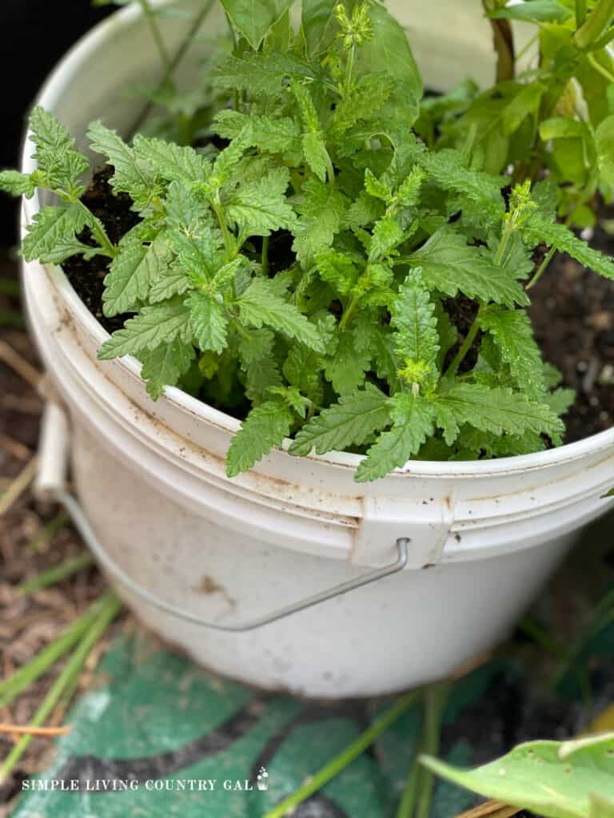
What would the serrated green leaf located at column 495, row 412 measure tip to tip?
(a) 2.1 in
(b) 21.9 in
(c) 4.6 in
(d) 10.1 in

a

